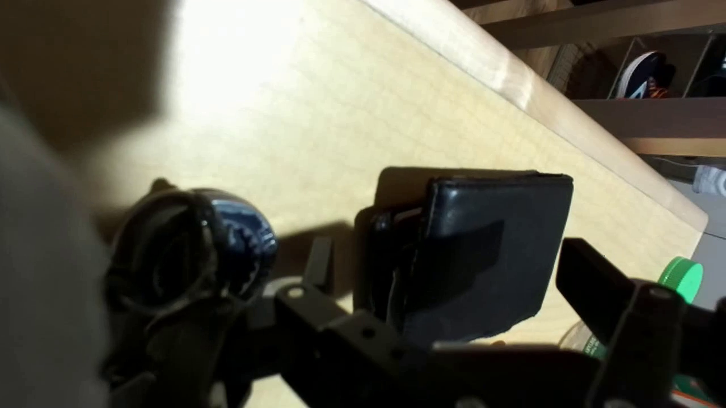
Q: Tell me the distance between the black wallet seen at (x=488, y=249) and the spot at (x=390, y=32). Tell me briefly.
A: approx 0.100 meters
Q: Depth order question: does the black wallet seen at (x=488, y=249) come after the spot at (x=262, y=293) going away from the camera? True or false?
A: True
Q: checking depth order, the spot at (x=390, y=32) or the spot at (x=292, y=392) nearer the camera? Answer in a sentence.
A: I'd say the spot at (x=390, y=32).
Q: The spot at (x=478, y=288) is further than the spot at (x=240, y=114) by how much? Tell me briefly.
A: 0.057 meters farther.
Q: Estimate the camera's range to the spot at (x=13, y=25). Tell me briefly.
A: Maybe 0.097 meters.
